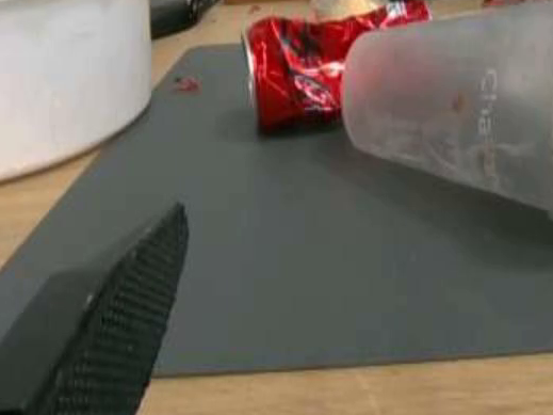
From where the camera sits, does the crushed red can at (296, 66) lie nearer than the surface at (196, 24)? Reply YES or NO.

YES

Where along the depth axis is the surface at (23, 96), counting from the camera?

Estimated at 328 mm.

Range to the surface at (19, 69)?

The depth is 320 mm.

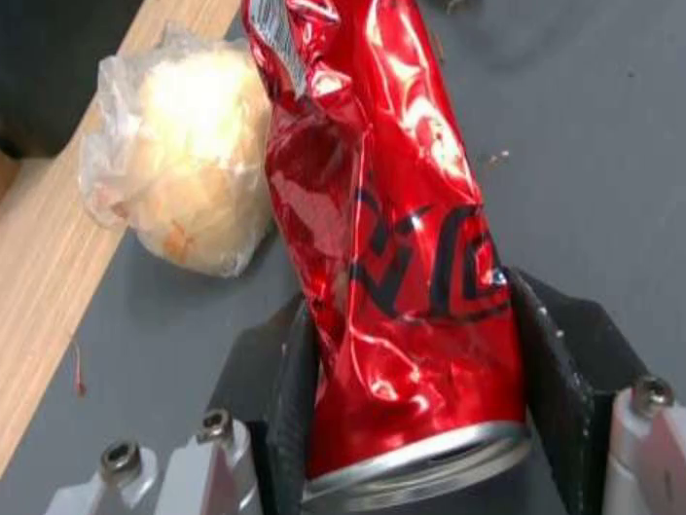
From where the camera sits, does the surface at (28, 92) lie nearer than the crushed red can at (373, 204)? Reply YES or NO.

NO

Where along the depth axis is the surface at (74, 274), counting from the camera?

Estimated at 274 mm.

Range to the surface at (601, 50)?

The depth is 146 mm.

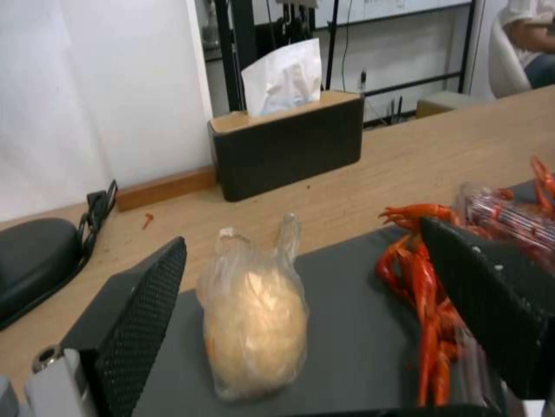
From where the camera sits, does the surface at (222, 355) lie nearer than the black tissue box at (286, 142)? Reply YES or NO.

YES

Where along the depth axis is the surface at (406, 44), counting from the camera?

Estimated at 2507 mm.

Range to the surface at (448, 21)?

The depth is 2521 mm.

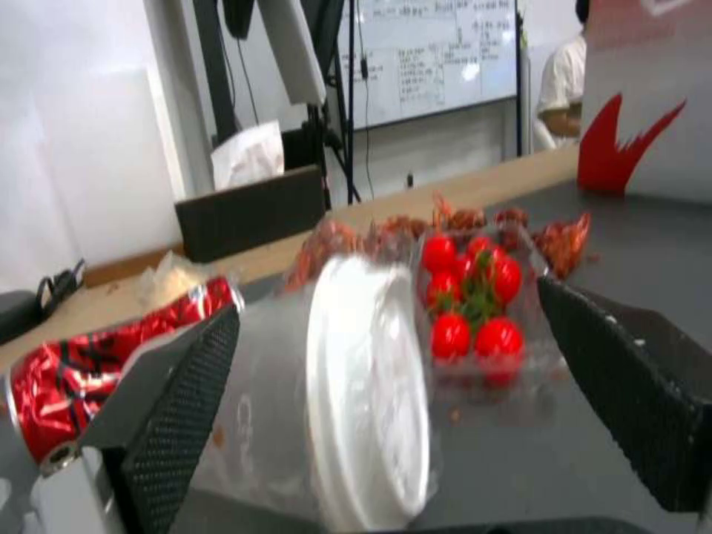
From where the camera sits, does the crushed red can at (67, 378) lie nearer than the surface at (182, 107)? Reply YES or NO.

YES

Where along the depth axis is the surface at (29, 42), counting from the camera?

Estimated at 507 mm.

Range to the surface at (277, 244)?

The depth is 558 mm.

